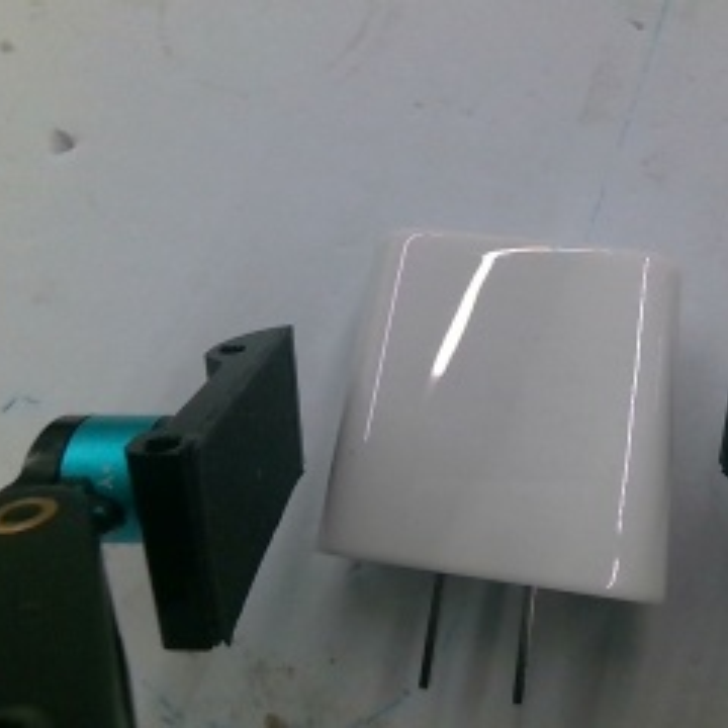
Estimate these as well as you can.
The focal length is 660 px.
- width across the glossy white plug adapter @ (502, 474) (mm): 45
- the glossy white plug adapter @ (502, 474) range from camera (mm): 90
